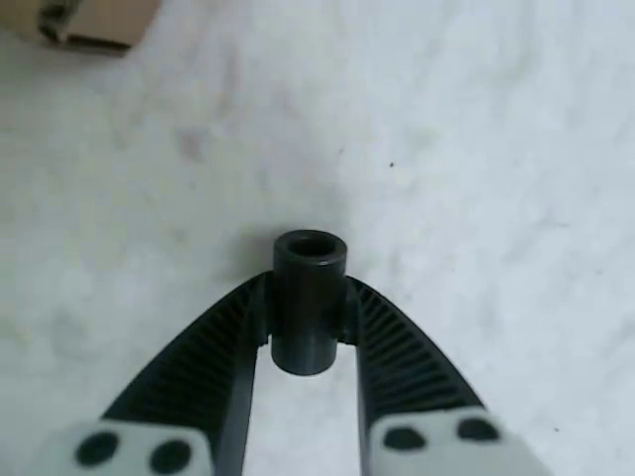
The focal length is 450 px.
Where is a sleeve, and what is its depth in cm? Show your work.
Location: (309, 327)
Endpoints: (310, 230), (310, 375)
Apparent span = 375 − 230 = 145 px
True span ≈ 3.9 cm
Distance from the camera = focal length × true span / apparent span = 450 × 3.9 / 145 = 12.1 cm
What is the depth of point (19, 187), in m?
0.12
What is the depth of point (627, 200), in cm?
12.3
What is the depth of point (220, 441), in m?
0.08
